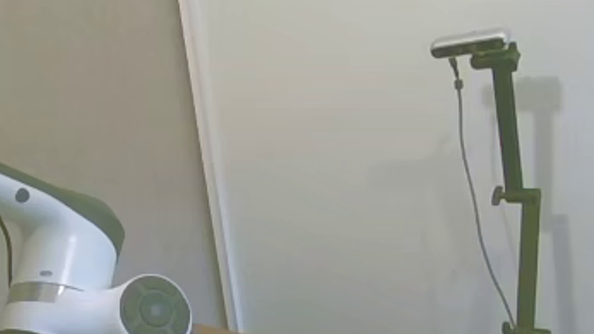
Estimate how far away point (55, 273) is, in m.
0.635
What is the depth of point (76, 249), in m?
0.650
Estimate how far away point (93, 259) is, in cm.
65.7
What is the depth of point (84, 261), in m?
0.650
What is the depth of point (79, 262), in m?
0.647
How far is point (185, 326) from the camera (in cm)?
63.4
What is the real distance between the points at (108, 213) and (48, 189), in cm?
6.5
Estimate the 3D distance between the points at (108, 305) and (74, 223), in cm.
9.9
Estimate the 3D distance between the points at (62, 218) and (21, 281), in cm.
7.1
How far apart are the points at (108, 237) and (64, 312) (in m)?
0.097
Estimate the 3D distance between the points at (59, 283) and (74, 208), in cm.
7.9
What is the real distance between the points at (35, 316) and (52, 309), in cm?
1.6
